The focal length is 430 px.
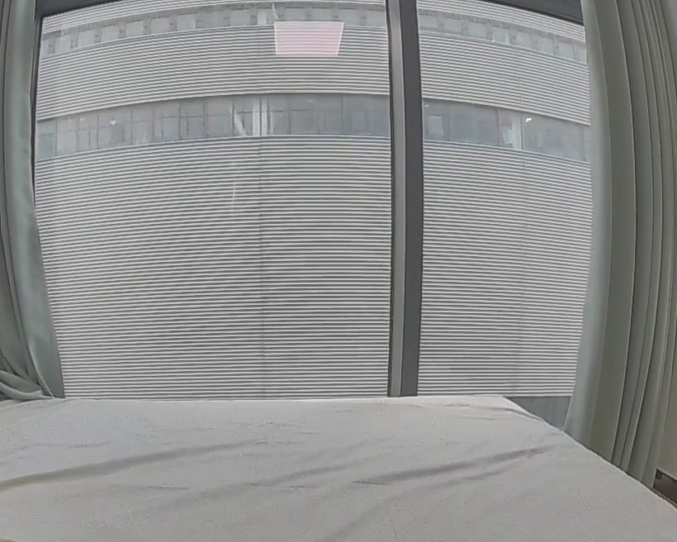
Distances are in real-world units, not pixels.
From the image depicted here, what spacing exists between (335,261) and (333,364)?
0.382 m

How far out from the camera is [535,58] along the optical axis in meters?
1.651

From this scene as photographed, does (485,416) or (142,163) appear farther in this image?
(142,163)

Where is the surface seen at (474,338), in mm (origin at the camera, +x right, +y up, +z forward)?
(497, -228, 1534)

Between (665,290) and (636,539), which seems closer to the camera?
(636,539)

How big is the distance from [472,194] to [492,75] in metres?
0.489

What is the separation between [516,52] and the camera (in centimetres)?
164.2

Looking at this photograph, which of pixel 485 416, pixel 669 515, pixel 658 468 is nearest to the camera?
pixel 669 515

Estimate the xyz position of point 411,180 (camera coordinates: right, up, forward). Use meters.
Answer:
(0.250, 0.314, 1.518)

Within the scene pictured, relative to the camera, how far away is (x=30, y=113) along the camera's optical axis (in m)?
1.359

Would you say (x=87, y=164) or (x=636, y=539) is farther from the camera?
(x=87, y=164)

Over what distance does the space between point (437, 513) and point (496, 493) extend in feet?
0.507

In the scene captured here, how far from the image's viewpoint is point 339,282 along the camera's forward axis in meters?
1.605

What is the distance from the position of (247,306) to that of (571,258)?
4.082ft

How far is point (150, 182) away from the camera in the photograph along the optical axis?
152.2 centimetres

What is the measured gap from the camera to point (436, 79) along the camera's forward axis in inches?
62.16

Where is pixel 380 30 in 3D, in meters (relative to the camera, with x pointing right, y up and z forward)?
(0.175, 0.960, 1.683)

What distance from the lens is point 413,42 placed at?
154.0 centimetres

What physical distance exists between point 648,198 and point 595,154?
25.3cm

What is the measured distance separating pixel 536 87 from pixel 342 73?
0.741m

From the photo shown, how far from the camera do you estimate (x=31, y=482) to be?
0.661 meters

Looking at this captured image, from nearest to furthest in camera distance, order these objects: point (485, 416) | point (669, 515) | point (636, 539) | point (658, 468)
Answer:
point (636, 539) < point (669, 515) < point (485, 416) < point (658, 468)

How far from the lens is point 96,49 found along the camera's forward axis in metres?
1.516
